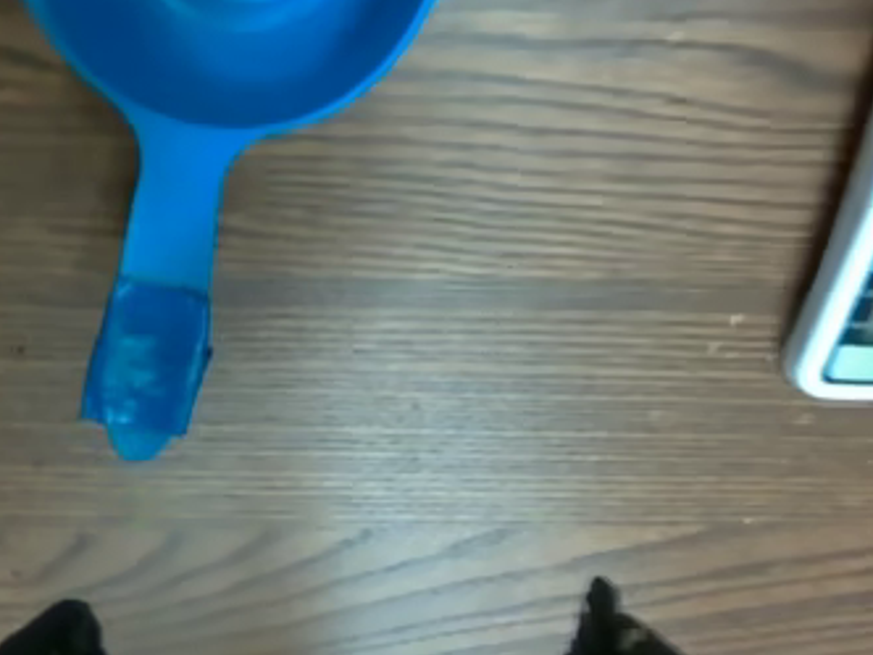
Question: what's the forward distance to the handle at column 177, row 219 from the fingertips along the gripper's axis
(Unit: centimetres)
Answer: Estimated 10.9cm.

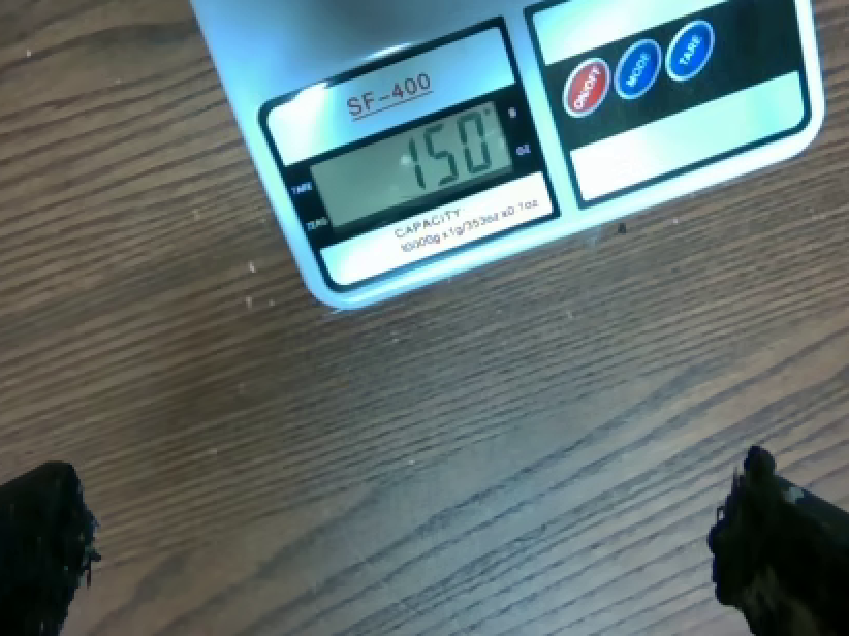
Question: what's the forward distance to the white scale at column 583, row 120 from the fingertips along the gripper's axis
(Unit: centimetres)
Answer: Estimated 10.9cm.

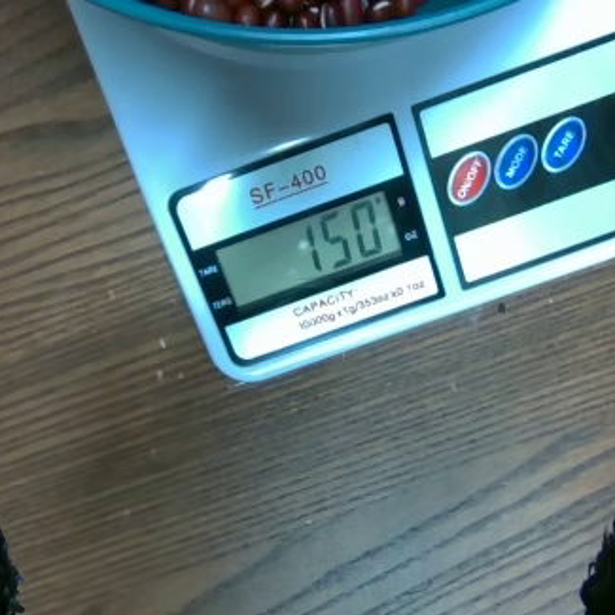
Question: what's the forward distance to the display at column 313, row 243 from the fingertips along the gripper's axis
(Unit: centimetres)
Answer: Estimated 10.5cm.

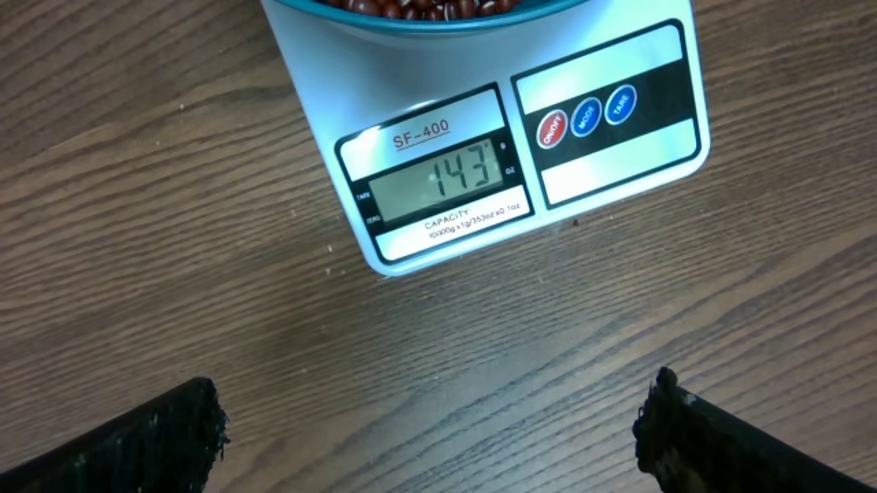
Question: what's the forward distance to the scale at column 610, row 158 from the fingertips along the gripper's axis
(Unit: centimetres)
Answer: Estimated 11.0cm.

